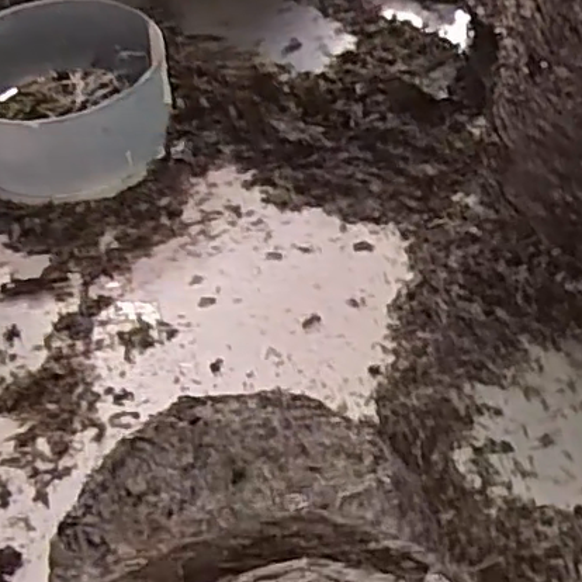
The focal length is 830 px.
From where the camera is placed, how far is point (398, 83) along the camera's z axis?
2.509 feet

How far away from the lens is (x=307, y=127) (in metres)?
0.747

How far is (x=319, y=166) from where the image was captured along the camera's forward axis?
722 millimetres

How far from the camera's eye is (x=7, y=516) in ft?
1.717

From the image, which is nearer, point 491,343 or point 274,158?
point 491,343

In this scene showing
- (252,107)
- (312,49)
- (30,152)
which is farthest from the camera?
(312,49)

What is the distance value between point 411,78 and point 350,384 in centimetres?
32.6

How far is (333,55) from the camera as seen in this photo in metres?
0.843

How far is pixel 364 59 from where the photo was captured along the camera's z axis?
31.78 inches

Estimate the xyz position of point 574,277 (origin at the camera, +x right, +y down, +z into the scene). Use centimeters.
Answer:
(20.5, -1.0, 61.0)

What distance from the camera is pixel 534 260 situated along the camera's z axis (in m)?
0.627

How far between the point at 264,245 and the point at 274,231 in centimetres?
1.7

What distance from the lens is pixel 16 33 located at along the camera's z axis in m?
0.784

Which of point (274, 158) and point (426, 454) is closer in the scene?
point (426, 454)

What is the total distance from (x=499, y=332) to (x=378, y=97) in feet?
0.863

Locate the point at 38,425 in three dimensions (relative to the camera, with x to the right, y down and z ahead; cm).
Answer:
(-17.4, 9.3, 56.5)

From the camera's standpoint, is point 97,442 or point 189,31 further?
point 189,31

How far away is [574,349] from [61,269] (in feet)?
1.293

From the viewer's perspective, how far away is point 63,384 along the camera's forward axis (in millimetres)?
586

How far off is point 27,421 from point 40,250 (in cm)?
16.0

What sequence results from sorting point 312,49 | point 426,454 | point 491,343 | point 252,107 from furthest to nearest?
point 312,49, point 252,107, point 491,343, point 426,454

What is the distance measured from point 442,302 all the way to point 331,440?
20.7 centimetres

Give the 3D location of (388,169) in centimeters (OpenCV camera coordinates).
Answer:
(8.4, -10.5, 71.7)
